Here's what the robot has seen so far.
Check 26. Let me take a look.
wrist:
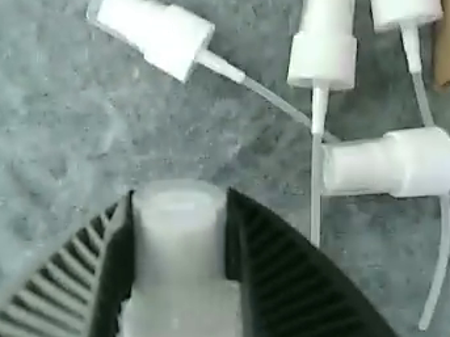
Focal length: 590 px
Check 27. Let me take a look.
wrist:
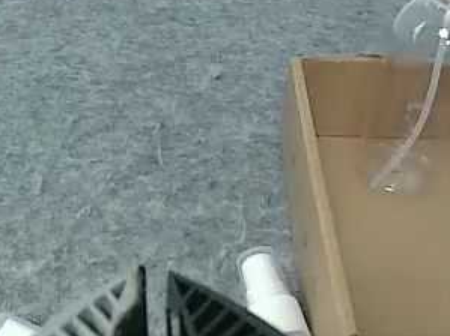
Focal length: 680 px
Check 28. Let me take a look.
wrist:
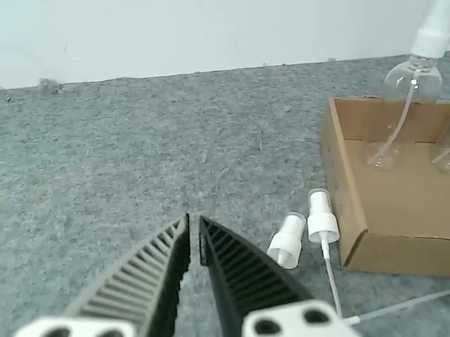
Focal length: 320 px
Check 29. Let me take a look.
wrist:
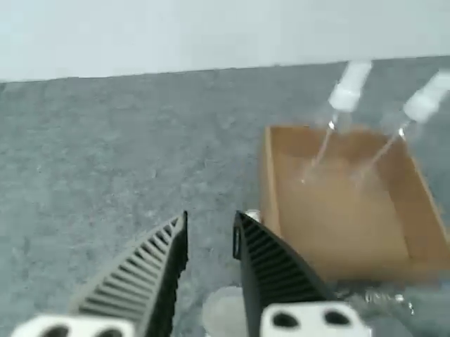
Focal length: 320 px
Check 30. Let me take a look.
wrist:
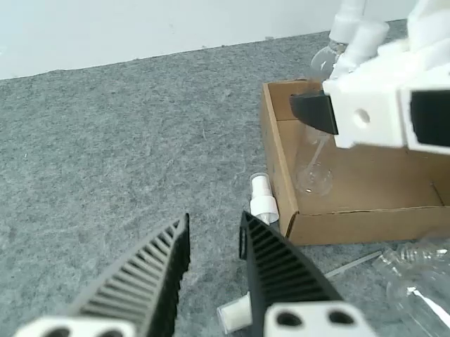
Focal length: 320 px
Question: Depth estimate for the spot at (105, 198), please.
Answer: approximately 0.298 meters

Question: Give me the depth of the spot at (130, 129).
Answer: approximately 0.361 meters

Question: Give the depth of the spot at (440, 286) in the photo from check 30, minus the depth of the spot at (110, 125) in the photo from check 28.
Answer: -0.148 meters

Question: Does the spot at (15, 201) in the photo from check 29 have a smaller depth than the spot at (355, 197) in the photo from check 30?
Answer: no

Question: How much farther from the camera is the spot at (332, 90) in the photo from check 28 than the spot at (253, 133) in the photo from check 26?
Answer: 0.202 meters

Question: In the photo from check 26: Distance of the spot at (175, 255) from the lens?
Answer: approximately 0.128 meters

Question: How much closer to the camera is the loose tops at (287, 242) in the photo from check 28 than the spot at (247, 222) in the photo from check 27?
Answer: 0.086 meters

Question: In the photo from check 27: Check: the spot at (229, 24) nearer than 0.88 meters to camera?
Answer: yes

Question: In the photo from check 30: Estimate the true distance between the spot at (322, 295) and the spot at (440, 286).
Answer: approximately 0.210 meters

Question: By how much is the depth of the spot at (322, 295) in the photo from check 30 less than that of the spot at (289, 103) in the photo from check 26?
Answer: 0.135 meters

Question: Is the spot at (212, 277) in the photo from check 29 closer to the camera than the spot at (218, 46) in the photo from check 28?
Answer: yes

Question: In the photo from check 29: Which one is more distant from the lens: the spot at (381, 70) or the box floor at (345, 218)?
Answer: the spot at (381, 70)

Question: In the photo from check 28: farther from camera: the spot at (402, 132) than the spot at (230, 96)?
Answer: no

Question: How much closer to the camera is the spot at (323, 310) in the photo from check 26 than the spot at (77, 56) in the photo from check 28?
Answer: 0.339 meters

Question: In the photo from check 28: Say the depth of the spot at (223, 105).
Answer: approximately 0.406 meters

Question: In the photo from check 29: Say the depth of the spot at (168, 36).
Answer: approximately 0.440 meters

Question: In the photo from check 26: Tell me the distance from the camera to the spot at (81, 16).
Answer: approximately 0.228 meters

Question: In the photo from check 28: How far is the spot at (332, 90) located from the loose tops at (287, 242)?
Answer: approximately 0.264 meters

